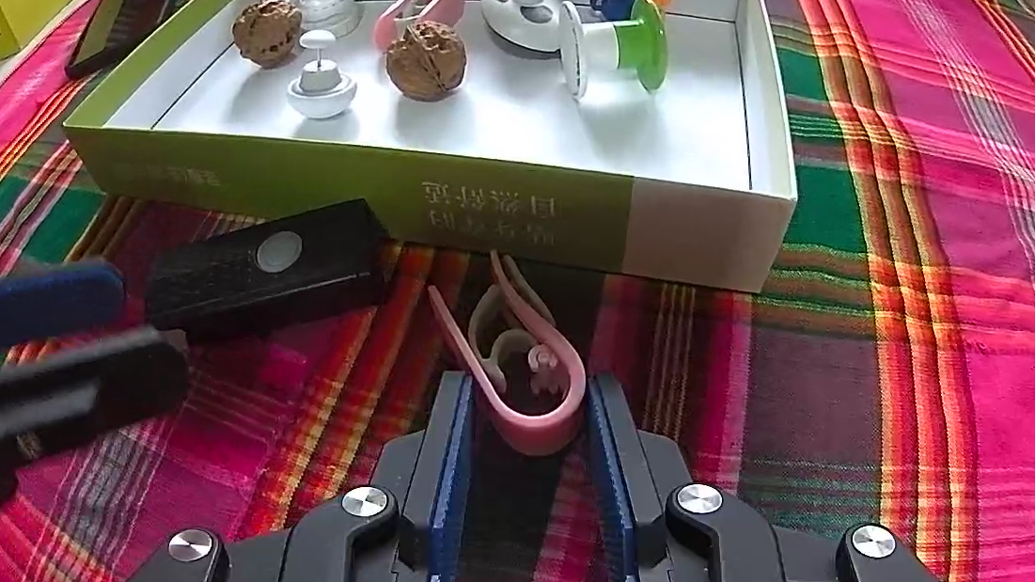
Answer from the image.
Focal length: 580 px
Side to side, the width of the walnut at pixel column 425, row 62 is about 1.1 in.
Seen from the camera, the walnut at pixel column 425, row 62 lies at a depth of 7.4 in.
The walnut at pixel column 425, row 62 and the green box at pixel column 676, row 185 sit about 4.2 in from each other.
